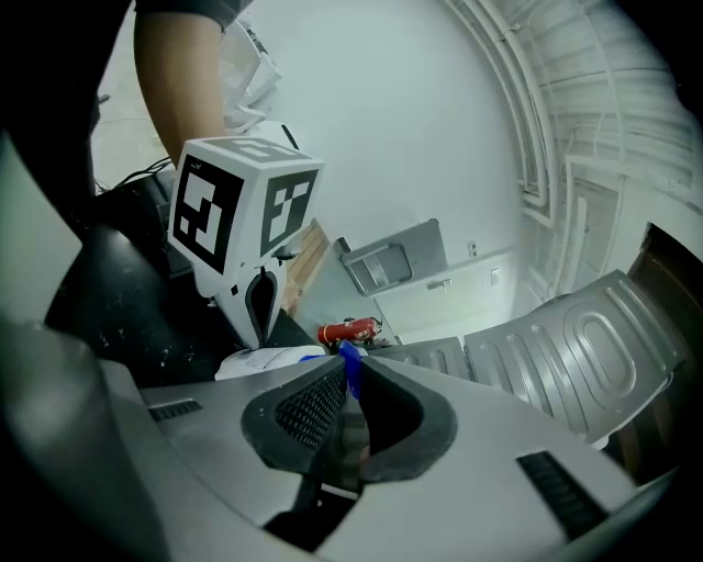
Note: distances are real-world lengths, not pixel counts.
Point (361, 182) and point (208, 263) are 1.70 m apart.
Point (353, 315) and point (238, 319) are 1.67 m apart.
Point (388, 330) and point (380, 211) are 1.88 m apart.
